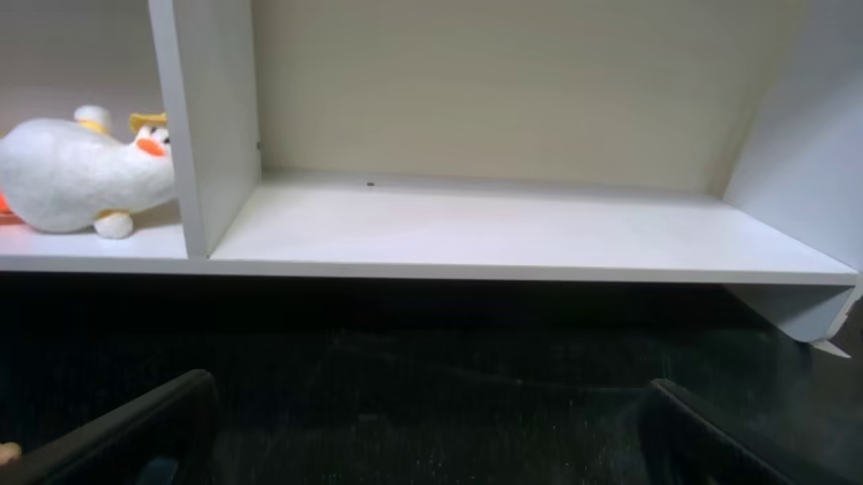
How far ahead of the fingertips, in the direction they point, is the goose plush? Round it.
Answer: 20cm
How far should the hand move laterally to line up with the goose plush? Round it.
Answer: 23cm left
